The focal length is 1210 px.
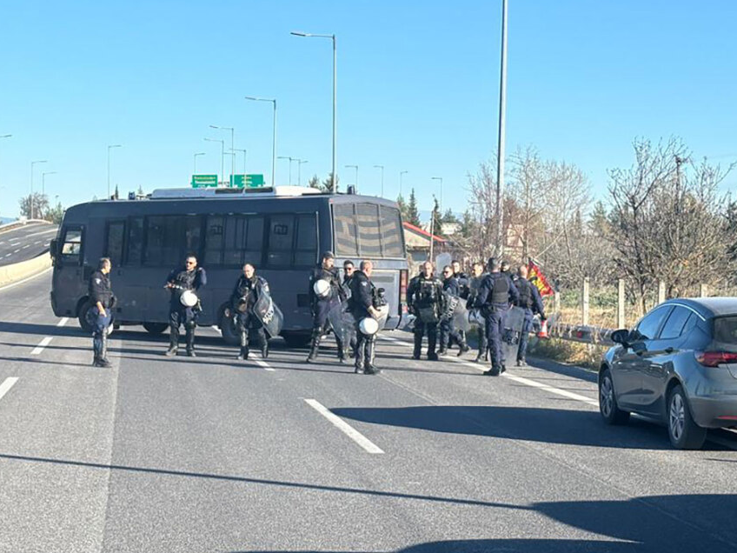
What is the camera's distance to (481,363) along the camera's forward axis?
21752 mm

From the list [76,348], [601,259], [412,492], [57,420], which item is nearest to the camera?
[412,492]

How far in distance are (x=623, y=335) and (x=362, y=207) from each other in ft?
42.2

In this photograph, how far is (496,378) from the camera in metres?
18.5

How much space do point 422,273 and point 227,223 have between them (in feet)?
18.1

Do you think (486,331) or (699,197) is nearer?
(486,331)

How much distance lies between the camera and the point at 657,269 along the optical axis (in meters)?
29.6

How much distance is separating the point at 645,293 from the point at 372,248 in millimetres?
8285

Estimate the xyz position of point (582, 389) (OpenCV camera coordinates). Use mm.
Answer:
(3003, 1593, 17213)

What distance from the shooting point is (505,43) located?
91.2 feet

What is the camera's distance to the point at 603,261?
41.3 metres

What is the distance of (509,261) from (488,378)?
1424 centimetres

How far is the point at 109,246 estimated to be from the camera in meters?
27.9

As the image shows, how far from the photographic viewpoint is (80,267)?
28.3 metres

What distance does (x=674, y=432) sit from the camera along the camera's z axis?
11397 millimetres

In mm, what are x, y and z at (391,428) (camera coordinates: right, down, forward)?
(231, 1538, 12301)

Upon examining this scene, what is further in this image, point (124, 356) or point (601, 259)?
point (601, 259)

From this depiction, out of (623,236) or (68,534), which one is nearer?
(68,534)

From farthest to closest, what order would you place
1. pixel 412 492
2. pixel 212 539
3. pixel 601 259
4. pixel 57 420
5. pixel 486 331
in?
pixel 601 259, pixel 486 331, pixel 57 420, pixel 412 492, pixel 212 539

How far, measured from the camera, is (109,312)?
18.9 meters

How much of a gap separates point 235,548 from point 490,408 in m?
7.81

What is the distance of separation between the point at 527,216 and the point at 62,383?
1249 inches

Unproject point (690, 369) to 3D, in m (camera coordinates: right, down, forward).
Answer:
(2.89, 0.83, 11.09)
